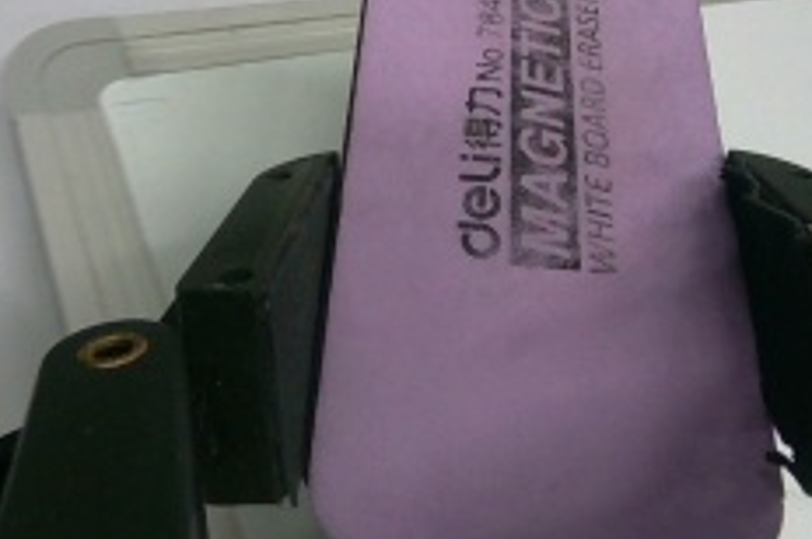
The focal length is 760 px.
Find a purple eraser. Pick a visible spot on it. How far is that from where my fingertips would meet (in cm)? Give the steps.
Where the fingertips would meet: at (523, 236), depth ~ 11.4 cm
Purple eraser: at (544, 435), depth ~ 7.7 cm
Ahead = object depth - fingertip depth = 7.7 - 11.4 = -3.7 cm
Right of the fingertips ~ -0.1 cm
Down from the fingertips ~ 1.8 cm
Distance = sqrt(ahead**2 + right**2 + down**2) = sqrt((-3.7)**2 + (-0.1)**2 + 1.8**2) = 4.1 cm
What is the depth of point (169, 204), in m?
0.154
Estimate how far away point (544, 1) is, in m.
0.099
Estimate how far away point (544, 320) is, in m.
0.081
